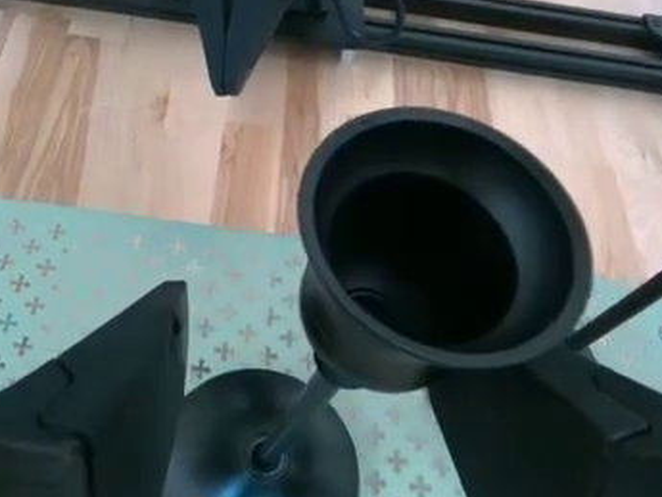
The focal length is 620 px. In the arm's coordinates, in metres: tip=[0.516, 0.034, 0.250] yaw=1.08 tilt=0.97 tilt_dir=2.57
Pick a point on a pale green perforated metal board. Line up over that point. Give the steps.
Pale green perforated metal board: pixel (29, 269)
Where the gripper would land: (308, 309)
Offset right in the image ≈ -0.081 m
Offset up in the image ≈ 0.067 m
Image right, in the arm's axes = (cos(yaw), sin(yaw)) = (cos(1.08), sin(1.08)) = (0.471, 0.882)
Image up, in the arm's axes = (-sin(yaw), cos(yaw)) = (-0.882, 0.471)
Move = offset right · image right + offset up · image up = -0.081 · (0.471, 0.882) + 0.067 · (-0.882, 0.471) = (-0.097, -0.040) m
Goal = tip + move = (0.516, 0.034) + (-0.097, -0.040) = (0.419, -0.006) m
Length of the move = √((-0.097)² + (-0.040)²) = 0.105 m
Lined up before the move (within 0.02 m)? 0.105 ≥ 0.02, so no
